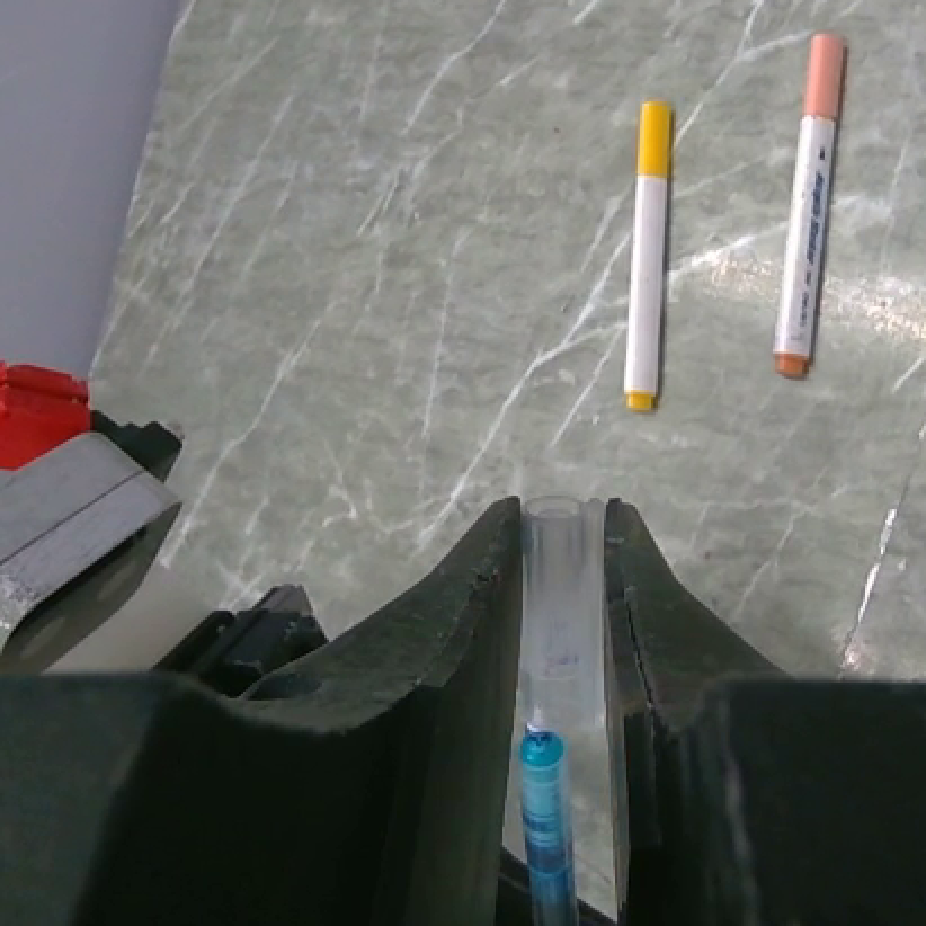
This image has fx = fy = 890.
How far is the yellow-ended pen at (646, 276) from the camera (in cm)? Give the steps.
Actual size ~ 12.2 cm
Opposite edges: (640, 408), (656, 102)
Apparent size = sqrt((656 - 640)**2 + (408 - 102)**2) = 306 px
Distance = focal length * actual size / apparent size = 890 * 12.2 / 306 = 35.5 cm
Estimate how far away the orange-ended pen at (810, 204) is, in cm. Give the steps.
Actual size ~ 12.4 cm
Opposite edges: (790, 377), (830, 35)
Apparent size = sqrt((830 - 790)**2 + (377 - 35)**2) = 344 px
Distance = focal length * actual size / apparent size = 890 * 12.4 / 344 = 32.1 cm
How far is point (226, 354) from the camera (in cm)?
49.7
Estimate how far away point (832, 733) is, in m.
0.033
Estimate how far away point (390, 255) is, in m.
0.434
